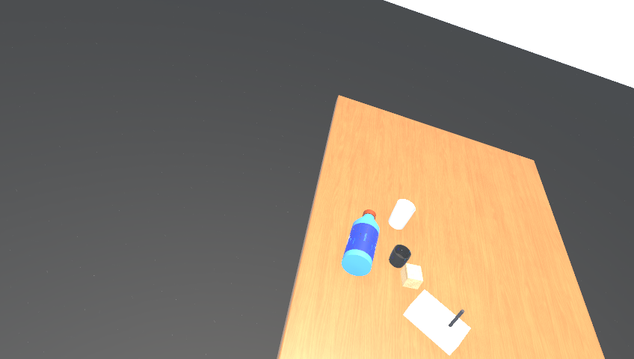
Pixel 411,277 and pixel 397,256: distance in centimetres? 5.4
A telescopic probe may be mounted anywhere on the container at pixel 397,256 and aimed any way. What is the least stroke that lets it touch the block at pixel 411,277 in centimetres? 0.7
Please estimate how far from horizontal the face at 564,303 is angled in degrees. 0
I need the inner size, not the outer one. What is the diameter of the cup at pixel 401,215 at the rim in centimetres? 4.4
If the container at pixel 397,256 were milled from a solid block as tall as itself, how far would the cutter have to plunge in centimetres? 2.8
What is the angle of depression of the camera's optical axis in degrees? 39
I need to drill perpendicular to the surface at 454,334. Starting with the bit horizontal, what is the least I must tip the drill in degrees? 90
